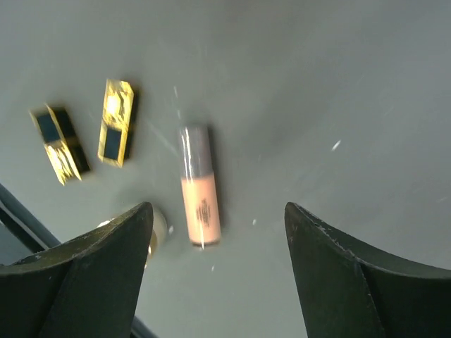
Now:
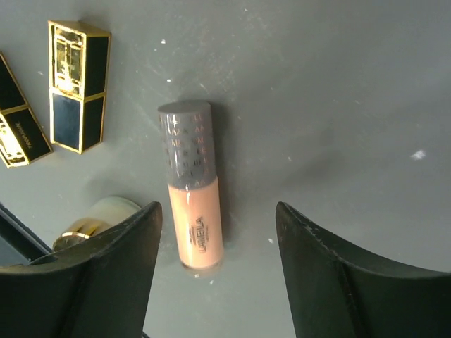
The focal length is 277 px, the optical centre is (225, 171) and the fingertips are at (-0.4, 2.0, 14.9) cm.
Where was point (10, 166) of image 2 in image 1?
[64, 181]
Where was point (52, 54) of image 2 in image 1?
[106, 100]
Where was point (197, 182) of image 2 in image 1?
[201, 173]
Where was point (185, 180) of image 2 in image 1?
[194, 172]
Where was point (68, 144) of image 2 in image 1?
[112, 158]
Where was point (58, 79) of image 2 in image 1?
[109, 116]
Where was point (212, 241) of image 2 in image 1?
[213, 219]
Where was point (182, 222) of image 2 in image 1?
[191, 204]
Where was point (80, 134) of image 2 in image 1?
[121, 151]
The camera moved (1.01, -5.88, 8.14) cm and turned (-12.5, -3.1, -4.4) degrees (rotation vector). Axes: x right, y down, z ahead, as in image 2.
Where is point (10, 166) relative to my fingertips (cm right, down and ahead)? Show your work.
Same point in image 1: (64, 181)
Lens distortion: small
Without the rotation = (64, 181) rotated by (12.5, 3.1, 4.4) degrees = (82, 109)
Disparity in x = 82 - 10 = 72 px
Pixels from centre = 82 - 225 = -143 px
Depth = (focal length * move right - pixels from centre * move ahead) / disparity = (277 * 1.01 - (-143) * 8.14) / 72 = (279.77 - (-1164.02)) / 72 = 1443.79 / 72 = 20.1 cm
Right of the camera ~ -15.8 cm
Down from the camera ~ -0.4 cm
Offset = (right, down, depth) - fingertips = (-15.8, -0.4, 20.1) - (-0.4, 2.0, 14.9) = (-15.4, -2.4, 5.2) cm
Between the fingers? no
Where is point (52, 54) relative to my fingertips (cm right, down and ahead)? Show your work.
Same point in image 1: (106, 100)
Lens distortion: small
Without the rotation = (106, 100) rotated by (12.5, 3.1, 4.4) degrees = (122, 24)
Disparity in x = 122 - 52 = 70 px
Pixels from centre = 122 - 225 = -103 px
Depth = (focal length * move right - pixels from centre * move ahead) / disparity = (277 * 1.01 - (-103) * 8.14) / 70 = (279.77 - (-838.42)) / 70 = 1118.19 / 70 = 16.0 cm
Right of the camera ~ -10.1 cm
Down from the camera ~ -6.9 cm
Offset = (right, down, depth) - fingertips = (-10.1, -6.9, 16.0) - (-0.4, 2.0, 14.9) = (-9.7, -8.9, 1.1) cm
Between the fingers? no
